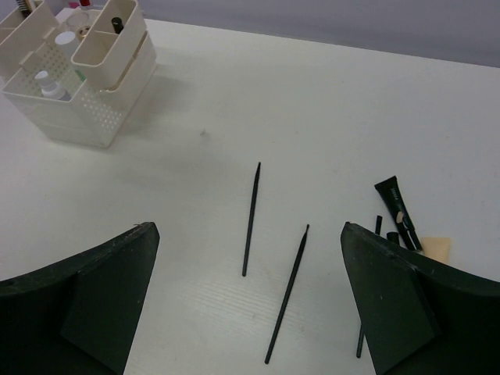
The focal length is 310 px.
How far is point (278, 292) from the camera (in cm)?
34.7
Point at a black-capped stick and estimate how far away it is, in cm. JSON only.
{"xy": [305, 237], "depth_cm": 37.4}
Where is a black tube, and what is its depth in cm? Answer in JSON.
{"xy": [387, 189], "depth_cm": 38.6}
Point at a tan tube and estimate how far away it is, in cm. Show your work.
Position in the image: (434, 246)
Opposite edges: (423, 250), (449, 250)
Size in pixels = 449 − 423 = 26 px
Physical size ≈ 2.9 cm
Depth = focal length × physical size ÷ size in pixels = 310 × 2.9 ÷ 26 = 34.6 cm
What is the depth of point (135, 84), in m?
0.47
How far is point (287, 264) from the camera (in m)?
0.36
